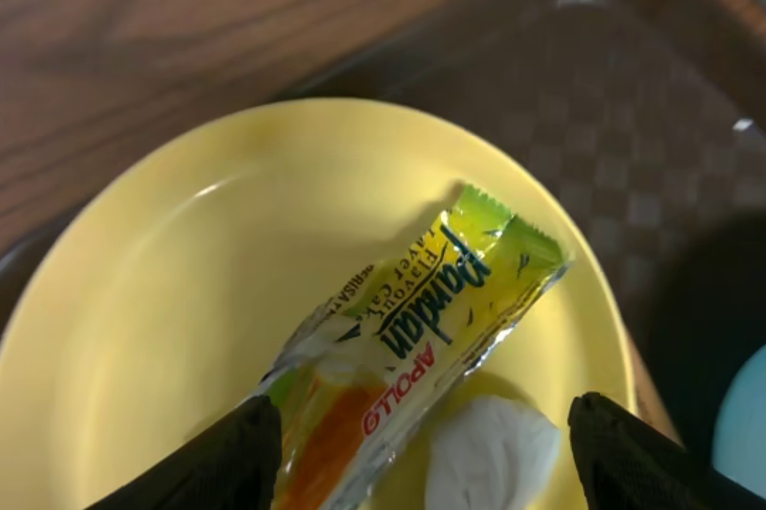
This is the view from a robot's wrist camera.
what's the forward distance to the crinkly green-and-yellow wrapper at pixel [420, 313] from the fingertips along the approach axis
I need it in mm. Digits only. 46
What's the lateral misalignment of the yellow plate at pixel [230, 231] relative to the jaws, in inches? left: 2.6
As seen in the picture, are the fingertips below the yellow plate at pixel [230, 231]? yes
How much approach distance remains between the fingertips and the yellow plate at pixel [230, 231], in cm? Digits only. 7.9
